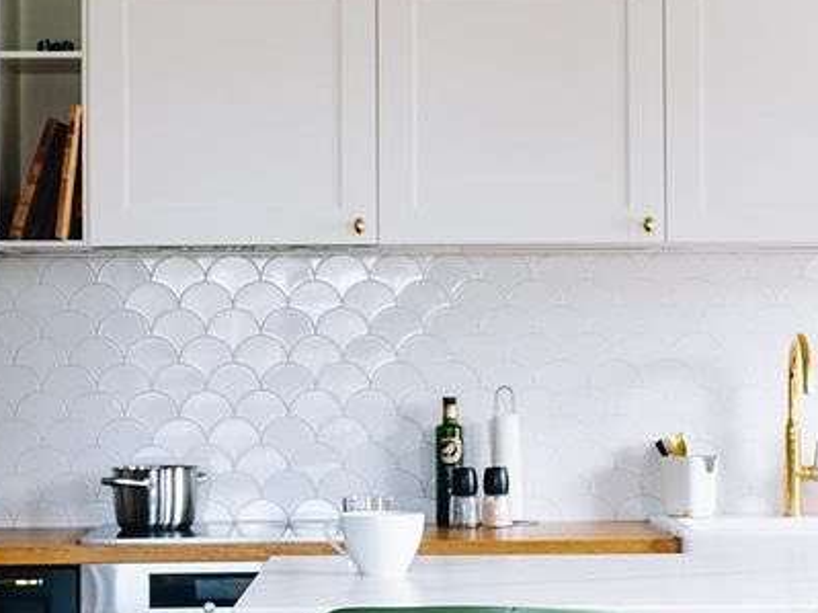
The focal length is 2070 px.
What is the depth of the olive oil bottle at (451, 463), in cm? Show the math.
Endpoints: (449, 396), (449, 530)
Actual size ≈ 30.2 cm
Size in the image = 530 - 396 = 134 px
Depth = focal length × actual size / size in the image = 2070 × 30.2 / 134 = 466.5 cm
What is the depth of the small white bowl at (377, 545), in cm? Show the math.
Endpoints: (340, 537), (424, 537)
Actual size ≈ 11.3 cm
Size in the image = 424 - 340 = 84 px
Depth = focal length × actual size / size in the image = 2070 × 11.3 / 84 = 278.5 cm
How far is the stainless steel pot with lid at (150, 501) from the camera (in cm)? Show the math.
Endpoints: (103, 486), (198, 486)
Actual size ≈ 20.3 cm
Size in the image = 198 - 103 = 95 px
Depth = focal length × actual size / size in the image = 2070 × 20.3 / 95 = 442.3 cm
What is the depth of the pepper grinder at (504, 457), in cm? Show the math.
Endpoints: (508, 386), (498, 530)
Actual size ≈ 33.1 cm
Size in the image = √((508 - 498)² + (530 - 386)²) = 144 px
Depth = focal length × actual size / size in the image = 2070 × 33.1 / 144 = 475.8 cm
